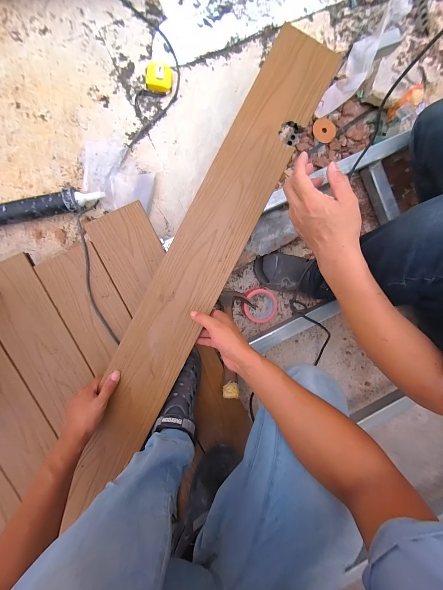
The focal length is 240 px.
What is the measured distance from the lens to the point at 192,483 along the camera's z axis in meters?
0.60

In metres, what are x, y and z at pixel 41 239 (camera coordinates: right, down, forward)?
(-0.490, -0.150, 0.652)

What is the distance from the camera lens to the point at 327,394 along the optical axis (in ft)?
1.33

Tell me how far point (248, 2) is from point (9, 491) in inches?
55.44

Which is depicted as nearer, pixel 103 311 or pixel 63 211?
pixel 103 311

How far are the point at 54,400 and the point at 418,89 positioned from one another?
50.17 inches

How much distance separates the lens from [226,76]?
0.68 m

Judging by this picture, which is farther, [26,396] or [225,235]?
[26,396]

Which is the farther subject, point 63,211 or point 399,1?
point 399,1

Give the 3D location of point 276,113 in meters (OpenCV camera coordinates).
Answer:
(0.111, -0.369, 0.490)

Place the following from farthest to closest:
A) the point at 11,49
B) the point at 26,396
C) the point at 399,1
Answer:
the point at 399,1 > the point at 11,49 > the point at 26,396

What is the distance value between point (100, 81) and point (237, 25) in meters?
0.41

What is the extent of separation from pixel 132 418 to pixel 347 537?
410 millimetres

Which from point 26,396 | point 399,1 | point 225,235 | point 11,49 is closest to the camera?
point 225,235

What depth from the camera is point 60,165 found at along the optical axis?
64.6 cm

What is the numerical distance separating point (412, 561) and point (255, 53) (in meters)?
1.03

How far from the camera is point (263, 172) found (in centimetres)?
49.8

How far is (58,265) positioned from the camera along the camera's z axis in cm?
54.9

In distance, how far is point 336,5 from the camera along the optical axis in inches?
27.24

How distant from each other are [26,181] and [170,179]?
0.38 m

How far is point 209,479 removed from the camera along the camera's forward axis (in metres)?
0.56

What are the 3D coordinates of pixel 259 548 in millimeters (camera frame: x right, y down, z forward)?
(54, 361, 342)

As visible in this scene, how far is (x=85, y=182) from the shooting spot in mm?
658
